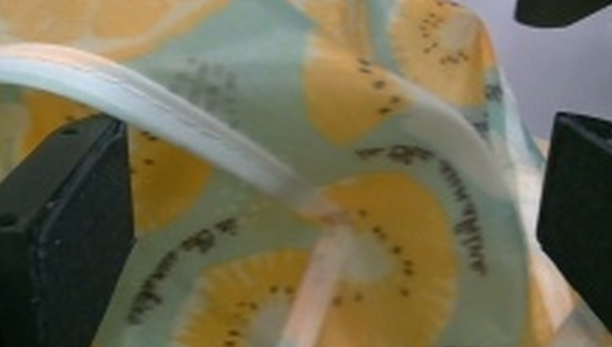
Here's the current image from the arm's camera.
Can you tell how far the point at [605, 88] is from the camera? Tell me briefly.
Answer: The z-distance from the camera to the point at [605, 88] is 30.6 cm.
19 cm: is the point at [529, 54] farther than that from the camera? (Y/N)
Answer: Y
What's the distance from my viewpoint to the point at [515, 74]? Tell me briefly.
Answer: Seen from the camera, the point at [515, 74] lies at a depth of 28.3 cm.
How much distance separates the camera from the point at [554, 54]? Tell me briefly.
Answer: The camera sees the point at [554, 54] at a depth of 29.8 cm.
